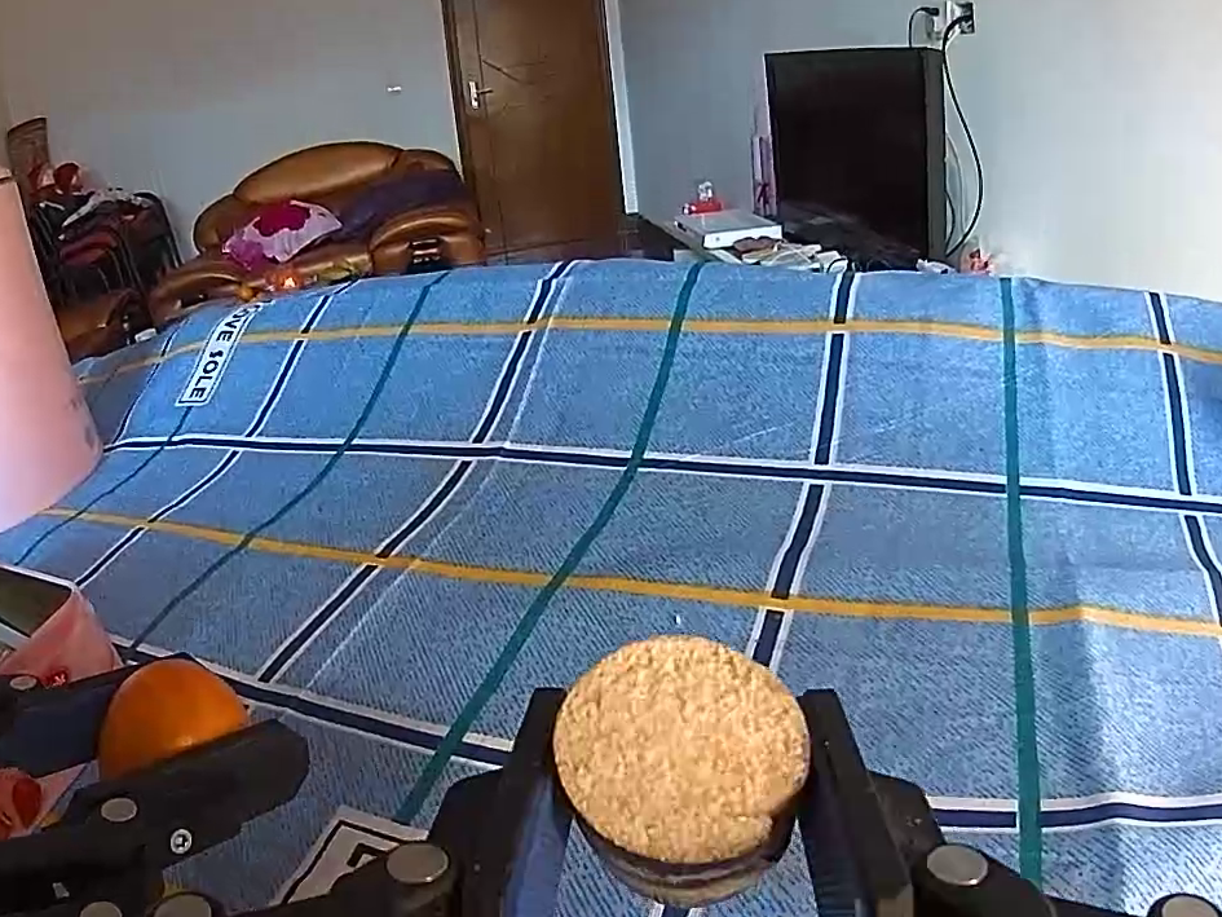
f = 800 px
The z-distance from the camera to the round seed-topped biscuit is 4 inches.
